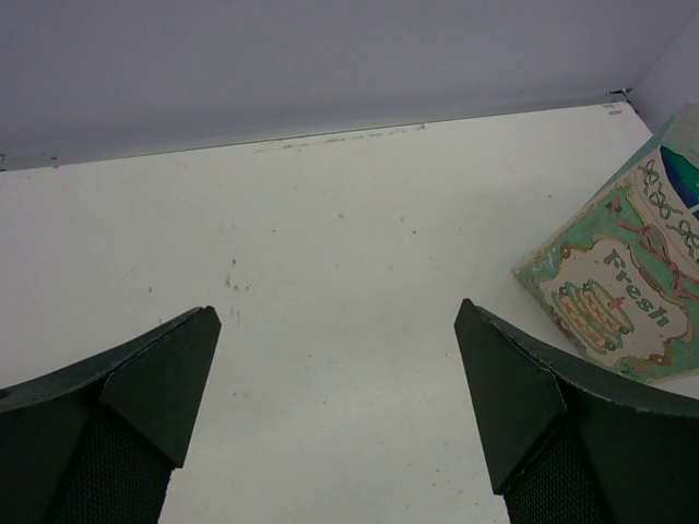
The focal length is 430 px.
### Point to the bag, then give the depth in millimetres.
(622, 296), 461 mm

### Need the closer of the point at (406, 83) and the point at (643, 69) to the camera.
the point at (406, 83)

